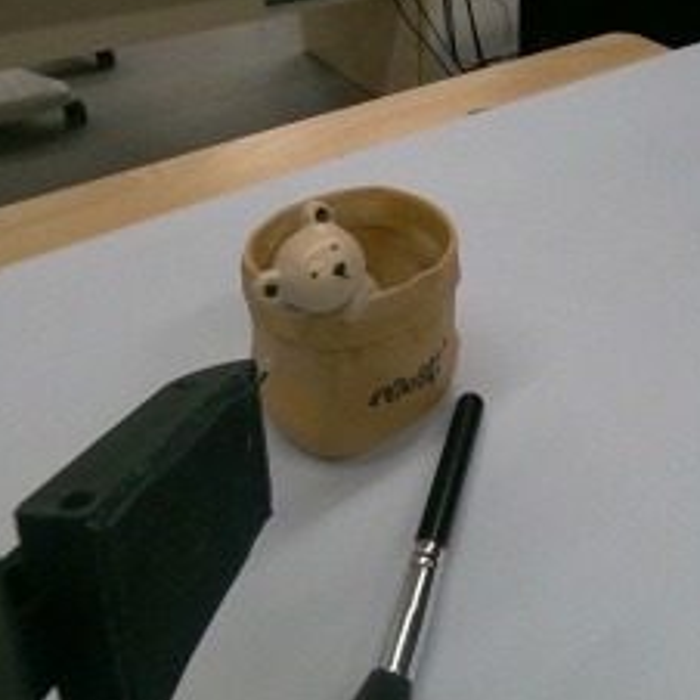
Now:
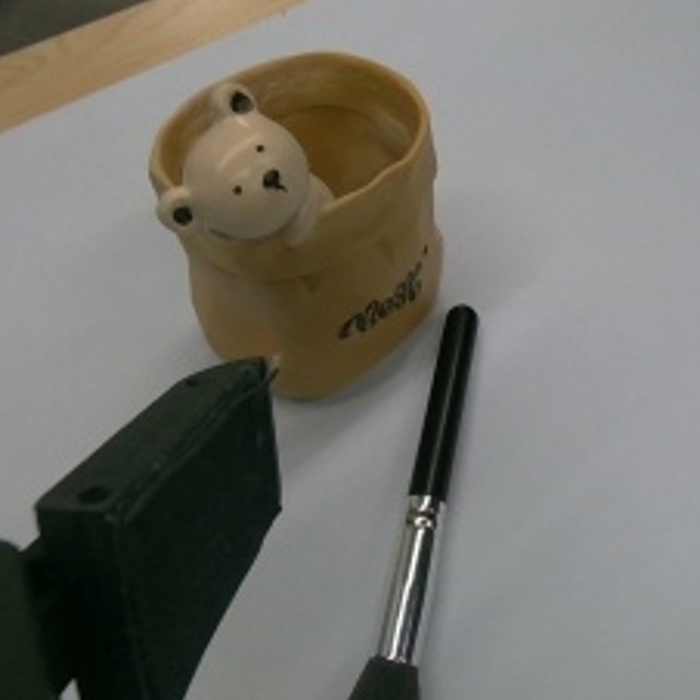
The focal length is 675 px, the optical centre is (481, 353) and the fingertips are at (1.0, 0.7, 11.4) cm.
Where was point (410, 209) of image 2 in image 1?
[436, 305]
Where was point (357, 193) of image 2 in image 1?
[398, 288]
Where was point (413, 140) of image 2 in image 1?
[443, 255]
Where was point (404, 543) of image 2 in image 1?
[408, 579]
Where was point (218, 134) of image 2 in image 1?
[303, 236]
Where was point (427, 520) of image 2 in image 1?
[430, 561]
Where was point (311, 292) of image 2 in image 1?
[354, 363]
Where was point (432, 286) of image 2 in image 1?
[447, 374]
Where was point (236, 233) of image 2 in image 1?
[306, 308]
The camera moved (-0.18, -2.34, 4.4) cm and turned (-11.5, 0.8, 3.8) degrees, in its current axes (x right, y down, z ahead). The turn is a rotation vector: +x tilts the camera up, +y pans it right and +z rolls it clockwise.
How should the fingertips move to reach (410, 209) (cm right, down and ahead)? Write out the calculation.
Match in image 1: (436, 305)
Lens distortion: small
Corrected for the turn = (436, 305) rotated by (11.5, -0.8, -3.8) degrees = (417, 169)
Parallax in y = 169 - 209 = -40 px
Pixels from centre = 169 - 353 = -184 px
Depth = (focal length * move down - pixels from centre * move ahead) / parallax = (675 * (-2.34) - (-184) * 4.4) / (-40) = (-1579.5 - (-809.6)) / (-40) = -769.9 / (-40) = 19.2 cm
Right of the camera = (x - centre x) * depth / focal length = (410 - 481) * 19.2 / 675 = -2.0 cm
Down from the camera = (y - centre y) * depth / focal length = (209 - 353) * 19.2 / 675 = -4.1 cm
From the fingertips = (right, down, depth) - fingertips = (-2.0, -4.1, 19.2) - (1.0, 0.7, 11.4) = (-3.0, -4.8, 7.8) cm
Between the fingers? no
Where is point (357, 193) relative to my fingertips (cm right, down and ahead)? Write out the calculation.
Match in image 1: (398, 288)
Lens distortion: small
Corrected for the turn = (398, 288) rotated by (11.5, -0.8, -3.8) degrees = (376, 153)
Parallax in y = 153 - 193 = -40 px
Pixels from centre = 153 - 353 = -200 px
Depth = (focal length * move down - pixels from centre * move ahead) / parallax = (675 * (-2.34) - (-200) * 4.4) / (-40) = (-1579.5 - (-880)) / (-40) = -699.5 / (-40) = 17.5 cm
Right of the camera = (x - centre x) * depth / focal length = (357 - 481) * 17.5 / 675 = -3.2 cm
Down from the camera = (y - centre y) * depth / focal length = (193 - 353) * 17.5 / 675 = -4.1 cm
From the fingertips = (right, down, depth) - fingertips = (-3.2, -4.1, 17.5) - (1.0, 0.7, 11.4) = (-4.2, -4.8, 6.1) cm
Between the fingers? no
